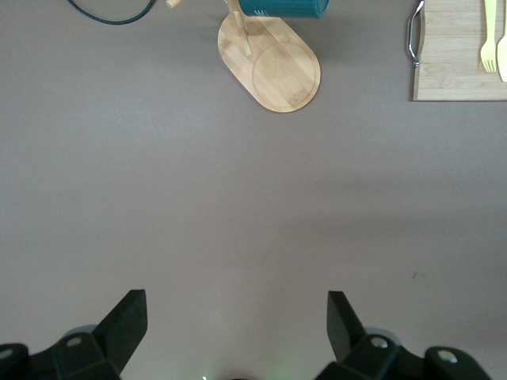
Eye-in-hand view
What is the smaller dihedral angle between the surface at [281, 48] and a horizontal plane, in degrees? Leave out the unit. 0
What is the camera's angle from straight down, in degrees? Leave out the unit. 8
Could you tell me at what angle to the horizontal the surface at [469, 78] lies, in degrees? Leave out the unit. 1
